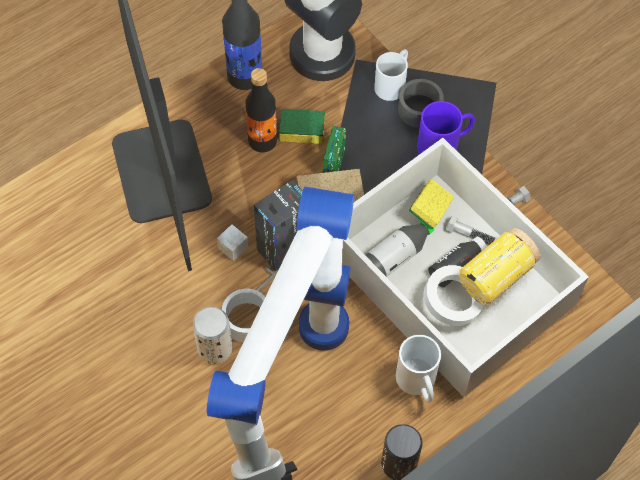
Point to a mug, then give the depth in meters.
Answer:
[442, 124], 2.592 meters

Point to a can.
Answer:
[401,451]

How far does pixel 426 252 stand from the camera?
248.3cm

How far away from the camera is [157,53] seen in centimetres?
362.8

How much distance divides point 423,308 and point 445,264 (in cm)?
9.5

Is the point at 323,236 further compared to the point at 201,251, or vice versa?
the point at 201,251

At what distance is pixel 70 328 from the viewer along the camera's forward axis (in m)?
2.402

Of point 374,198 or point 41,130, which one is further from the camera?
point 41,130

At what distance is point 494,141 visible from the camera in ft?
11.465

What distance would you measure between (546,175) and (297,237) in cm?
162.5

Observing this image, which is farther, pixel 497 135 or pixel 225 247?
pixel 497 135

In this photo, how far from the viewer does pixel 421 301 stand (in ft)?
7.979

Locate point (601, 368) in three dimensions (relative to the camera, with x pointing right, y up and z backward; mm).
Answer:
(435, -198, -1934)

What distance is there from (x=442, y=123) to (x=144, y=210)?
63.6 centimetres

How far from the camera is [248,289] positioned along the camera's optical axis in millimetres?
2392

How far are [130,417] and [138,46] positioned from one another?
26.75 inches

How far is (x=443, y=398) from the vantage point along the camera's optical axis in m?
2.341

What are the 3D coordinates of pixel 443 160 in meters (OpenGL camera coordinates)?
(0.247, 0.159, -2.507)

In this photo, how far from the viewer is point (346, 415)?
2.323m
